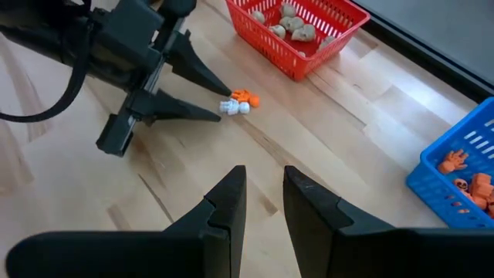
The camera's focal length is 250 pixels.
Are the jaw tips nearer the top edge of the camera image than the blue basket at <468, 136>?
No.
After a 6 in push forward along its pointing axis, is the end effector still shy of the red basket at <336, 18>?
yes
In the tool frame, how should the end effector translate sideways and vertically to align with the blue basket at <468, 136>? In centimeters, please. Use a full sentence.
It's 22.9 cm right and 3.7 cm down in the gripper's frame.
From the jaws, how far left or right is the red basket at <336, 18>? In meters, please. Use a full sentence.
Centering the tool tip on the red basket at <336, 18> calls for a sideways translation of 0.107 m right.
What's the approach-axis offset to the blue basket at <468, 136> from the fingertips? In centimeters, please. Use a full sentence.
Along the gripper's pointing direction, the blue basket at <468, 136> lies ahead of the fingertips by 15.7 cm.
